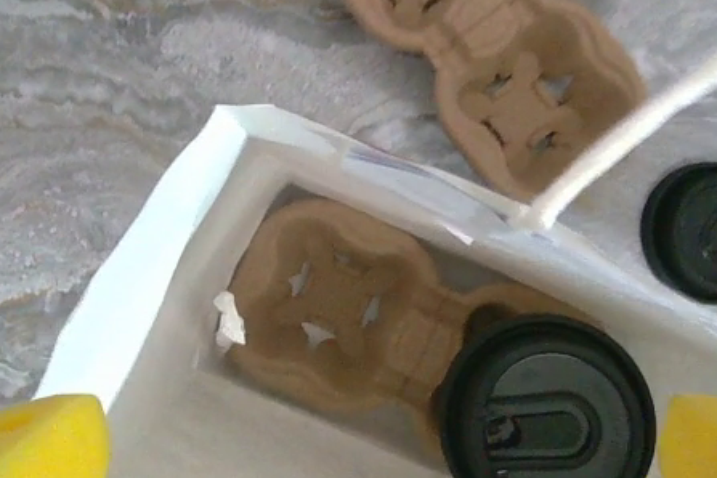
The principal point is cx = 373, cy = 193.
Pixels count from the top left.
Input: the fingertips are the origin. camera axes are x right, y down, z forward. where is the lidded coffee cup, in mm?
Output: 67, 56, 156
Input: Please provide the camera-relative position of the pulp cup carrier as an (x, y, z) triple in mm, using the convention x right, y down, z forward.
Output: -22, 70, 375
